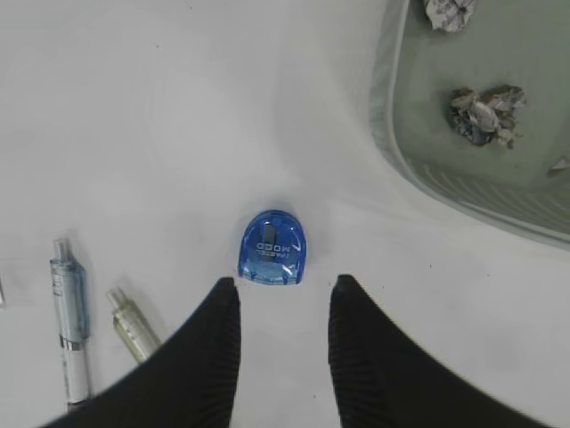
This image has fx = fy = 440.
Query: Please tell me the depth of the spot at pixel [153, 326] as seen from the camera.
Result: Looks like 10 inches.
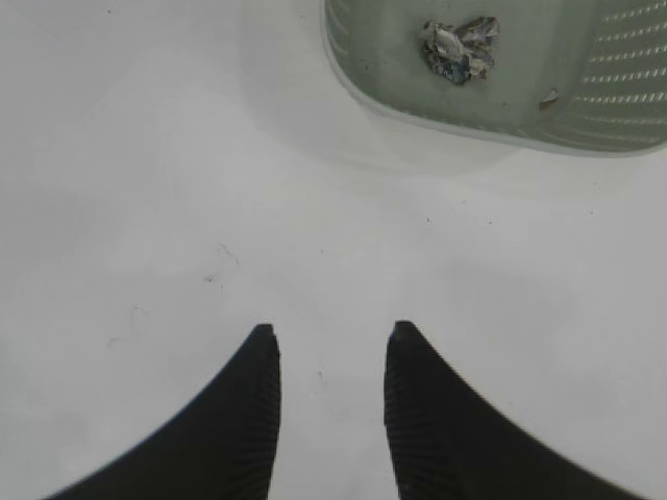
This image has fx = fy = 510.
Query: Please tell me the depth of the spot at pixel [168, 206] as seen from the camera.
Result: Looks like 11 inches.
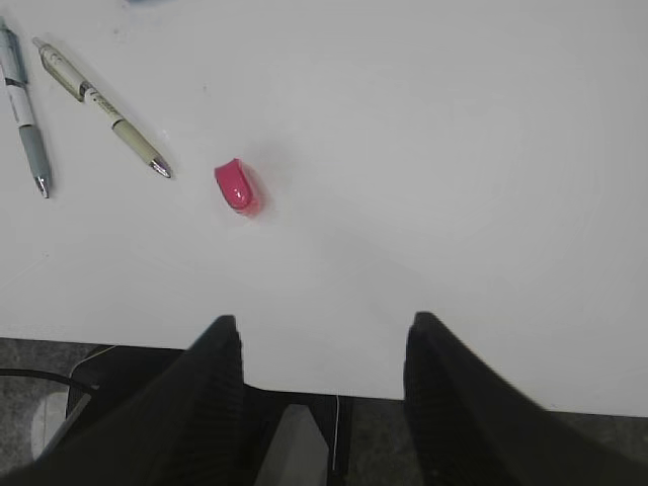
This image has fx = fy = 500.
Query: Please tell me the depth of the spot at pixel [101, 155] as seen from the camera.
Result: Looks like 15 inches.
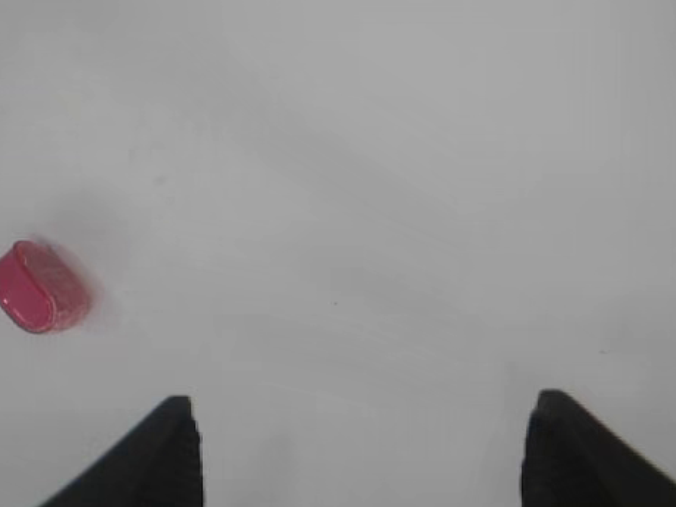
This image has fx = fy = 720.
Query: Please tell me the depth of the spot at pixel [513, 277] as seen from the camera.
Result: Looks like 13 inches.
